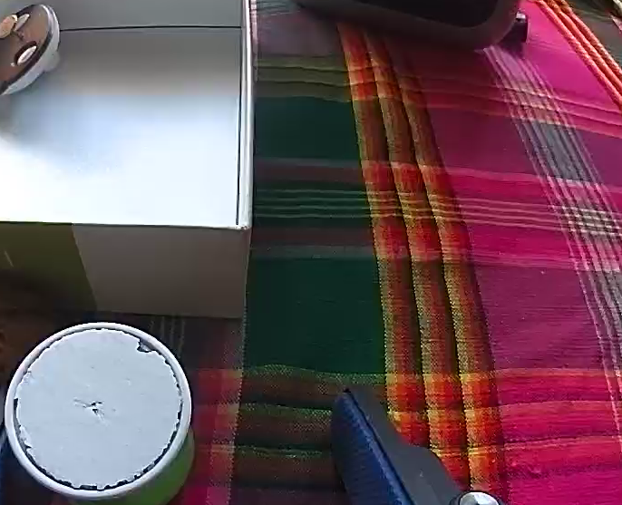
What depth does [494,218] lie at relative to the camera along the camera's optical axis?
0.178 m

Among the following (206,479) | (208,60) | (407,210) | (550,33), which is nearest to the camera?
(206,479)

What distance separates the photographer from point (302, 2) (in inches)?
9.52

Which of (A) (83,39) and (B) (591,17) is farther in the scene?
(B) (591,17)

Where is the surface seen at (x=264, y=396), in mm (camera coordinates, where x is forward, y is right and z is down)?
(130, -10, 34)

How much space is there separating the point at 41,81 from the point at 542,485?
0.218 m

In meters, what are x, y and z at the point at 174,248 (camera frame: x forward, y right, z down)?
(0.116, -0.029, -0.001)

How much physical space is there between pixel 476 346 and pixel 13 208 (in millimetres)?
142

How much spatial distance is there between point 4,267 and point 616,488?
0.552 feet

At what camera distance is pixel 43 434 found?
8.5cm

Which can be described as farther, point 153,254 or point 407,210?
point 407,210

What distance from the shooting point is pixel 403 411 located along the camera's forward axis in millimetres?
132

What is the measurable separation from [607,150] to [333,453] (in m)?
0.180

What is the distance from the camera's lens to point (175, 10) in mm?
216

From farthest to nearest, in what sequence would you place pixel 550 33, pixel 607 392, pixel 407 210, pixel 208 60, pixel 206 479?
pixel 550 33, pixel 208 60, pixel 407 210, pixel 607 392, pixel 206 479

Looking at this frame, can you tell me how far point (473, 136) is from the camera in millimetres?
204

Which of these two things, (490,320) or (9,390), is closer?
(9,390)

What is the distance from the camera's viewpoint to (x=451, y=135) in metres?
0.203

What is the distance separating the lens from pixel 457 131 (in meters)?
0.205

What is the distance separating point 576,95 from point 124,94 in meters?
0.204

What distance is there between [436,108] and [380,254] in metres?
0.082

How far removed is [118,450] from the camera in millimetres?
86

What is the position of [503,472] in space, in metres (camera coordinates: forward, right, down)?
(0.125, 0.050, 0.053)
